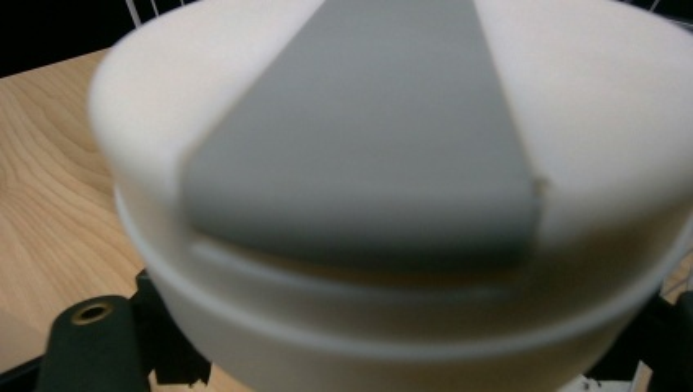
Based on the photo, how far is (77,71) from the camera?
1.396 ft

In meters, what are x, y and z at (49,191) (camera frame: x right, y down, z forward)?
(-0.239, -0.003, 0.285)

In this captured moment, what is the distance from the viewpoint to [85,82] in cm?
40.5

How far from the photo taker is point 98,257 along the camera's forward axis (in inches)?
9.47

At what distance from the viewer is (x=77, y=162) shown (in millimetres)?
308

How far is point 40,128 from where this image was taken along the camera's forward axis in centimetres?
34.5

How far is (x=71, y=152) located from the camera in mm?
318

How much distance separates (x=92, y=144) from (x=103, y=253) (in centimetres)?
13.9

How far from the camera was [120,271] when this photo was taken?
0.233m

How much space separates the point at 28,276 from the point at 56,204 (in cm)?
6.6

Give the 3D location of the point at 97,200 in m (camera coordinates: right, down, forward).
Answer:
(-0.196, 0.003, 0.277)

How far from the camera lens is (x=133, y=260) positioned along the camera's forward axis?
0.239 m

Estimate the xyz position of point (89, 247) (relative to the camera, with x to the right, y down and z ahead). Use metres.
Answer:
(-0.179, 0.036, 0.245)

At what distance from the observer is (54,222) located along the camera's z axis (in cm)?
26.1
